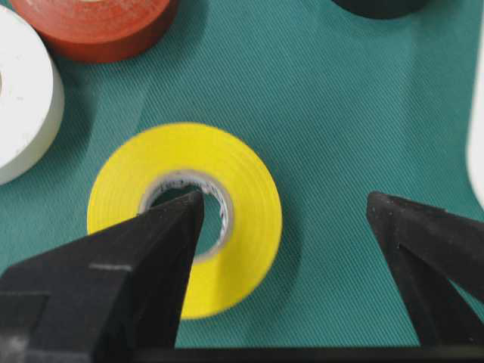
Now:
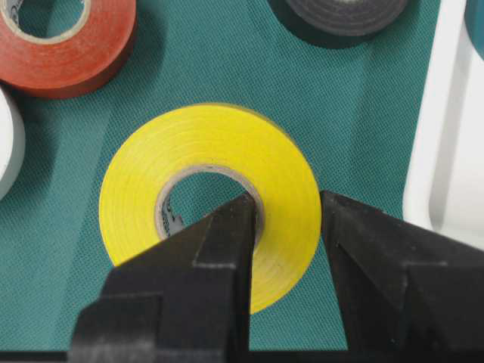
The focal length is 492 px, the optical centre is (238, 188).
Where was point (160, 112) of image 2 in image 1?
[202, 78]
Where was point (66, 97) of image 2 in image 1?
[107, 60]
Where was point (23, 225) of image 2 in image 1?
[57, 189]
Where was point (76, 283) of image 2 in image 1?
hidden
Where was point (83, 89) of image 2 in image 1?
[124, 50]
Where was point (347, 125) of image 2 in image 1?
[397, 95]
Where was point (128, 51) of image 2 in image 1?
[170, 15]
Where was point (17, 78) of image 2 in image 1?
[59, 32]
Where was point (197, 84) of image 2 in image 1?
[240, 51]
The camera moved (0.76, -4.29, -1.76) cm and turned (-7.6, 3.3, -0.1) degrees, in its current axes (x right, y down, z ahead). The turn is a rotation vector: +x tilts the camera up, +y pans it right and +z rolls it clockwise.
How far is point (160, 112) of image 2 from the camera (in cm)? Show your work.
Same point in image 1: (202, 78)
Lens distortion: small
Corrected for the turn = (202, 78) rotated by (7.6, -3.3, 0.1) degrees = (172, 6)
Parallax in y = 6 - 112 = -106 px
Pixels from centre = 6 - 188 = -182 px
Depth = (focal length * move down - pixels from centre * move ahead) / parallax = (492 * (-4.29) - (-182) * (-1.76)) / (-106) = (-2110.68 - 320.32) / (-106) = -2431 / (-106) = 22.9 cm
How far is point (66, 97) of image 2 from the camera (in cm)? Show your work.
Same point in image 1: (107, 60)
Lens distortion: small
Corrected for the turn = (107, 60) rotated by (7.6, -3.3, 0.1) degrees = (70, -16)
Parallax in y = -16 - 97 = -113 px
Pixels from centre = -16 - 188 = -204 px
Depth = (focal length * move down - pixels from centre * move ahead) / parallax = (492 * (-4.29) - (-204) * (-1.76)) / (-113) = (-2110.68 - 359.04) / (-113) = -2469.72 / (-113) = 21.9 cm
